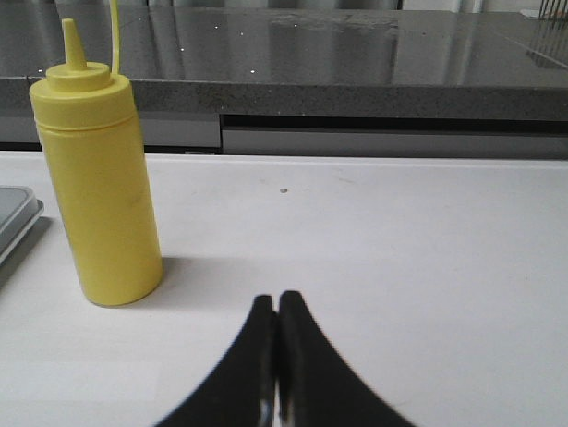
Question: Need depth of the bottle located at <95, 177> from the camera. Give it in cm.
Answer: Approximately 29.1cm

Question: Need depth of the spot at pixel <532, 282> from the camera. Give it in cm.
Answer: Approximately 38.1cm

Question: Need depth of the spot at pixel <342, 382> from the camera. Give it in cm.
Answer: Approximately 7.6cm

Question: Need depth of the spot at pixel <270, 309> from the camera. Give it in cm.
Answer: Approximately 10.3cm

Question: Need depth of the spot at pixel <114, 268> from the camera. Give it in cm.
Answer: Approximately 33.0cm

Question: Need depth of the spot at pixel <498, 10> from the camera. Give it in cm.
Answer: Approximately 105.8cm

